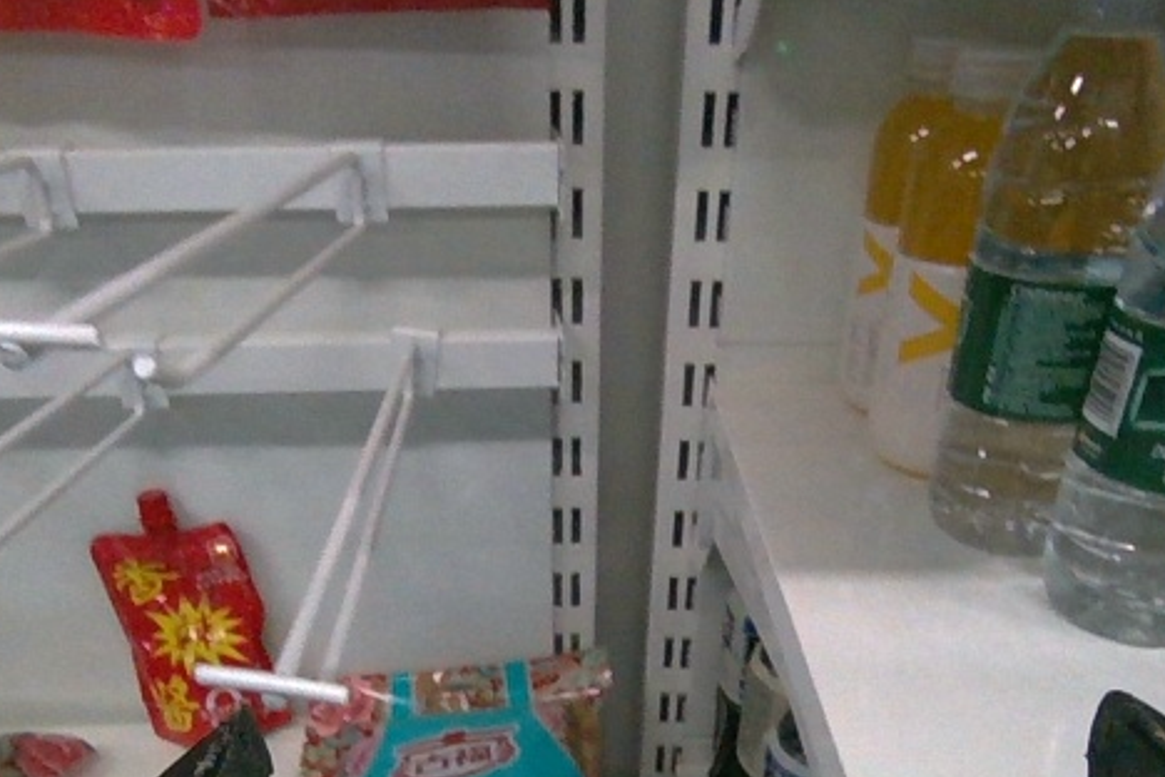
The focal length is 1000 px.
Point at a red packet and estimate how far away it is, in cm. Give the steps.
Position in the image: (180, 586)
Endpoints: (129, 638), (258, 592)
Size in the image = √((258 − 129)² + (638 − 592)²) = 137 px
Actual size ≈ 8.7 cm
Depth = focal length × actual size / size in the image = 1000 × 8.7 / 137 = 63.5 cm
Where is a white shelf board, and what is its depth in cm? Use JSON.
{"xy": [944, 691], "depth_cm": 33.9}
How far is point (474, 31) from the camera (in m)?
0.476
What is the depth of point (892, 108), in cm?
47.4
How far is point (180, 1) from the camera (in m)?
0.421
